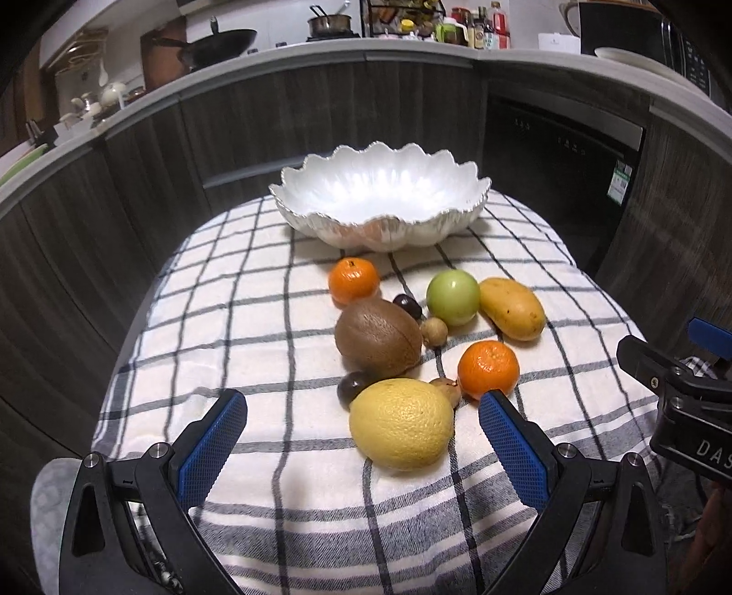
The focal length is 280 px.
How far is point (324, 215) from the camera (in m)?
0.252
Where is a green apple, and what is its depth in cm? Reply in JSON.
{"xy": [453, 298], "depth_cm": 21.9}
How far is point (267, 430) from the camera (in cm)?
18.3
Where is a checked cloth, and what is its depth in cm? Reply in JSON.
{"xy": [256, 293], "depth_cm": 28.8}
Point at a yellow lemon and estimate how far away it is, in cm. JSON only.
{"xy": [403, 424], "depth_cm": 13.3}
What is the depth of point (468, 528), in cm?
12.6
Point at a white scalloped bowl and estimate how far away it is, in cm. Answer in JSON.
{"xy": [467, 192], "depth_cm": 35.2}
